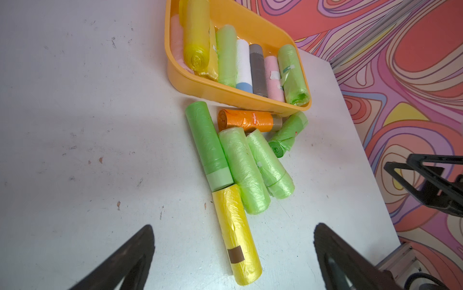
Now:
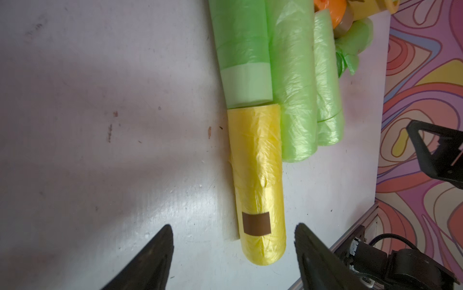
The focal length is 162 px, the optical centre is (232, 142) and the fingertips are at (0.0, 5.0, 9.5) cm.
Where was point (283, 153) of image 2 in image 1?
[248, 209]
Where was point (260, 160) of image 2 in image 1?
[228, 216]
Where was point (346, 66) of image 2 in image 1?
[283, 147]
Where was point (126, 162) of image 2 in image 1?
[167, 228]
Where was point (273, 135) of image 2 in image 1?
[233, 201]
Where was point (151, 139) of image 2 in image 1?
[177, 215]
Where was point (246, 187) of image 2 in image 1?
[225, 232]
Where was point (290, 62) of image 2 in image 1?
[238, 163]
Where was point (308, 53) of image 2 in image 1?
[245, 156]
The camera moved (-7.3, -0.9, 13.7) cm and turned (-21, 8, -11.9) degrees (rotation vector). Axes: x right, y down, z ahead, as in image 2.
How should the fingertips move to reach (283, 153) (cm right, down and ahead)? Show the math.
Match in image 1: (248, 209)
Lens distortion: small
Corrected for the turn = (248, 209) rotated by (21, -8, 11.9) degrees = (218, 146)
Disparity in x = 218 − 283 = -65 px
Pixels from centre = 218 − 232 = -14 px
Depth = (focal length × move right − pixels from centre × move ahead) / disparity = (162 × (-7.3) − (-14) × 13.7) / (-65) = (-1182.6 − (-191.8)) / (-65) = -990.8 / (-65) = 15.2 cm
Right of the camera = (x − centre x) × depth / focal length = (283 − 232) × 15.2 / 162 = 4.8 cm
Down from the camera = (y − centre y) × depth / focal length = (153 − 142) × 15.2 / 162 = 1.0 cm
From the fingertips = (right, down, depth) − fingertips = (4.8, 1.0, 15.2) − (0.0, 5.0, 9.5) = (4.8, -4.0, 5.7) cm
Between the fingers? no
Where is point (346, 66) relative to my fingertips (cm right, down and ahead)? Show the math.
Match in image 1: (283, 147)
Lens distortion: small
Corrected for the turn = (283, 147) rotated by (21, -8, 11.9) degrees = (265, 95)
Disparity in x = 265 − 346 = -81 px
Pixels from centre = 265 − 232 = 33 px
Depth = (focal length × move right − pixels from centre × move ahead) / disparity = (162 × (-7.3) − 33 × 13.7) / (-81) = (-1182.6 − 452.1) / (-81) = -1634.7 / (-81) = 20.2 cm
Right of the camera ≈ 14.3 cm
Down from the camera ≈ -8.8 cm
From the fingertips = (right, down, depth) − fingertips = (14.3, -8.8, 20.2) − (0.0, 5.0, 9.5) = (14.3, -13.8, 10.7) cm
Between the fingers? no
